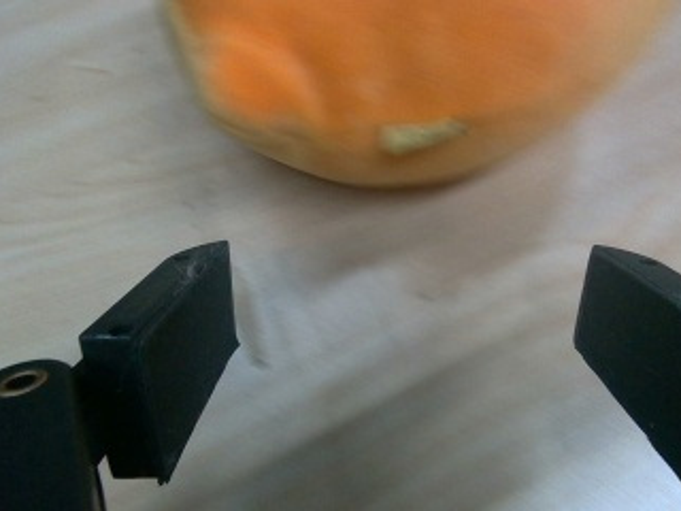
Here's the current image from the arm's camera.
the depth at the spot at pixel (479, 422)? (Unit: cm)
approx. 12.9 centimetres
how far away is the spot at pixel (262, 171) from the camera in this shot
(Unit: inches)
approx. 6.8 inches
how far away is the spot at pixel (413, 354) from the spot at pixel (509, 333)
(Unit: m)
approx. 0.030 metres
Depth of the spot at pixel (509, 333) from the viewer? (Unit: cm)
approx. 13.8 centimetres
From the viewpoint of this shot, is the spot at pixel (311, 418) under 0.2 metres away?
yes
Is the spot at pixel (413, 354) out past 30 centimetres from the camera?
no
